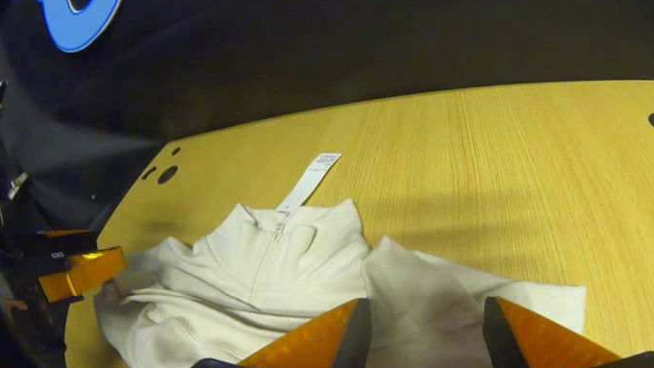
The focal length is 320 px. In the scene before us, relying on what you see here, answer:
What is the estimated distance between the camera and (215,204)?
451mm

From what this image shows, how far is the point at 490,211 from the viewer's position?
0.853 ft

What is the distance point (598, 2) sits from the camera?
0.715 ft

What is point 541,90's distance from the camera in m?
0.362

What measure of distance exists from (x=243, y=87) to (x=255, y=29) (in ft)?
0.445

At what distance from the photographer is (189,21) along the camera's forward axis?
0.364m

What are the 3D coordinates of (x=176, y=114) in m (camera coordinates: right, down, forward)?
(-0.336, -0.157, 0.595)

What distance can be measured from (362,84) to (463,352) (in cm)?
43.1

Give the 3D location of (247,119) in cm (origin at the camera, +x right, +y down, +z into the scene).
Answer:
(-15.9, -13.5, 57.5)

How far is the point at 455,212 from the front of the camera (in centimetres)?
27.8

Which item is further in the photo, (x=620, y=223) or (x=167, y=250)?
(x=167, y=250)

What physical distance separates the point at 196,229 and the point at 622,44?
72.0 cm

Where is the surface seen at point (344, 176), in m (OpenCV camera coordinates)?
(0.022, -0.011, 0.383)

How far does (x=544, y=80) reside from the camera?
37.0 cm

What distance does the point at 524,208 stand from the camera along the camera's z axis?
24.5 centimetres

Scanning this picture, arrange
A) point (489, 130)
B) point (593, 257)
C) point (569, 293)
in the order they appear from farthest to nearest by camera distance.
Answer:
point (489, 130)
point (593, 257)
point (569, 293)

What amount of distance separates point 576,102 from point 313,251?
0.417 metres

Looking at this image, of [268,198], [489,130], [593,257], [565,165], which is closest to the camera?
[593,257]

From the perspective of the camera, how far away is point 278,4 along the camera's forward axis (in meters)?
0.339

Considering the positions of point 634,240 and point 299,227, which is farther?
point 299,227

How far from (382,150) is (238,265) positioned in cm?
24.0

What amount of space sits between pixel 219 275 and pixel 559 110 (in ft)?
1.613
